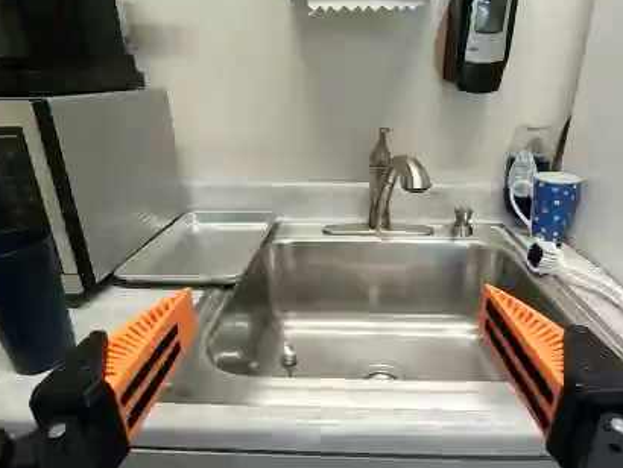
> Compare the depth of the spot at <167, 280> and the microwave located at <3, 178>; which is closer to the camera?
The nearer one is the microwave located at <3, 178>.
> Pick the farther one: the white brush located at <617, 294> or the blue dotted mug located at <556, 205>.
Farther: the blue dotted mug
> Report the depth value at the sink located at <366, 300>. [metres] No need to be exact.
0.84 m, roughly.
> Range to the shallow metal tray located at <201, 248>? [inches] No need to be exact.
31 in.
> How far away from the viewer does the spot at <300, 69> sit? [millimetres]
823 mm.
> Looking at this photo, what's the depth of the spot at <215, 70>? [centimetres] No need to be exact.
Its depth is about 84 cm.
